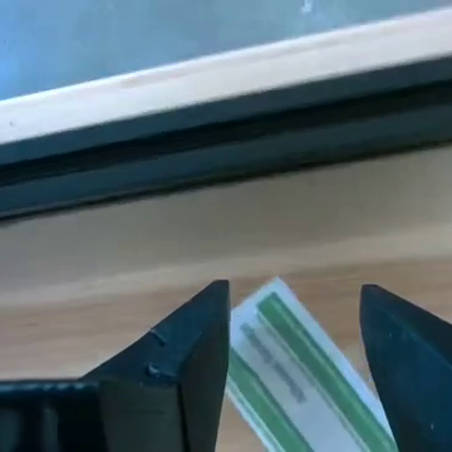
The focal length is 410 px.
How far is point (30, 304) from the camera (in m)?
0.135
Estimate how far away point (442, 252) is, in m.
0.117
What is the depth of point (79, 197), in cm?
12.0
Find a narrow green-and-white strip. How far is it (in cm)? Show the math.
Position in the image: (289, 369)
Edge pixels: (252, 428), (344, 357)
Span in the image = sqrt((344 - 252)**2 + (428 - 357)**2) = 116 px
True span ~ 3.5 cm
Distance = focal length * true span / span in the image = 410 * 3.5 / 116 = 12.4 cm
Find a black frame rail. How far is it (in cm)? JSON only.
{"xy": [259, 119], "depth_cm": 11.0}
